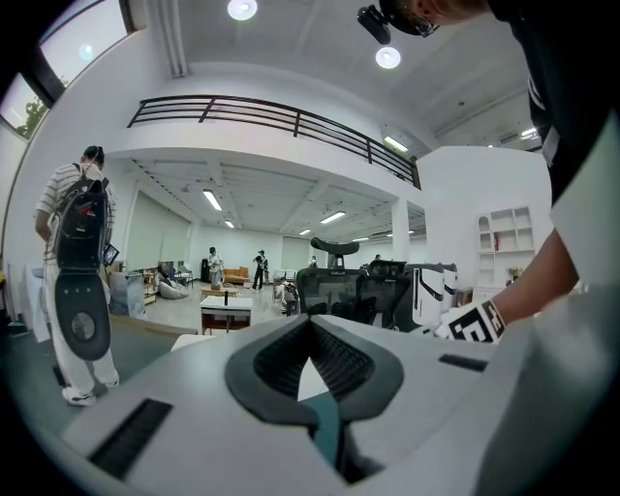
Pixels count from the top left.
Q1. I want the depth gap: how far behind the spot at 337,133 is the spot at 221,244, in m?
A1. 3.08

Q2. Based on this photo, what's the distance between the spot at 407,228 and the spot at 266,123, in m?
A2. 3.06

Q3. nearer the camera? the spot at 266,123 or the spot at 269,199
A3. spot at 266,123

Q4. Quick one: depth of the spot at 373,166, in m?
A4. 2.30

